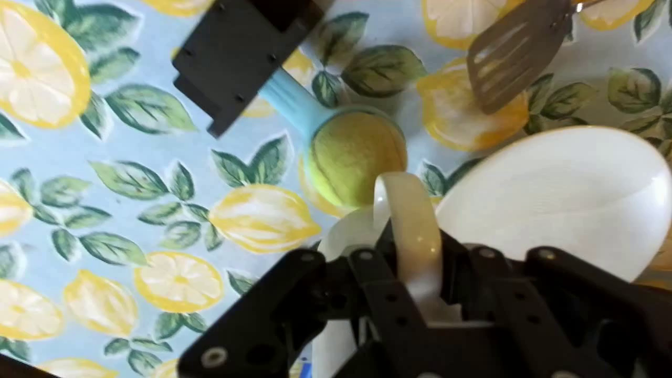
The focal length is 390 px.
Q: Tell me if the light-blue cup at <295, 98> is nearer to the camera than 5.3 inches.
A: Nope
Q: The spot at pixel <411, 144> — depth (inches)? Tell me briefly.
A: 11.9 inches from the camera.
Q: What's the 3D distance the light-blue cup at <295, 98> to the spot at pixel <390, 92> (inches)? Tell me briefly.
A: 3.1 inches or so.
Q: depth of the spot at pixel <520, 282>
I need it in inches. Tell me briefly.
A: Maybe 4.1 inches.
